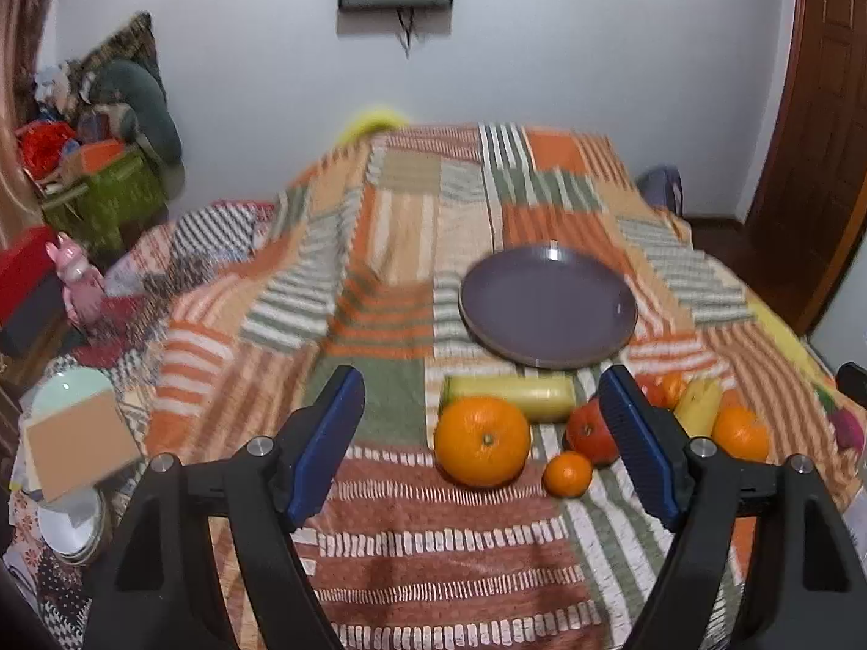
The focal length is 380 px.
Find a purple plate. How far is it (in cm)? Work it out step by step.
Location: (548, 306)
Edges: (463, 277), (631, 337)
Span in pixels = sqrt((631 - 463)^2 + (337 - 277)^2) = 178 px
True span: about 19.2 cm
Depth = focal length * true span / span in pixels = 380 * 19.2 / 178 = 41.0 cm
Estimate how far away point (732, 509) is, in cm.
4.9
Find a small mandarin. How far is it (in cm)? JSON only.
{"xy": [568, 475], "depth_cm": 22.5}
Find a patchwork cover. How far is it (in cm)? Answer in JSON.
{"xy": [391, 550], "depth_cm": 17.9}
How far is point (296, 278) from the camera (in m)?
0.41
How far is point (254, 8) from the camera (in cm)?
90.6
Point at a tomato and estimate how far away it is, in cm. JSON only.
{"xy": [594, 431], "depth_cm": 24.2}
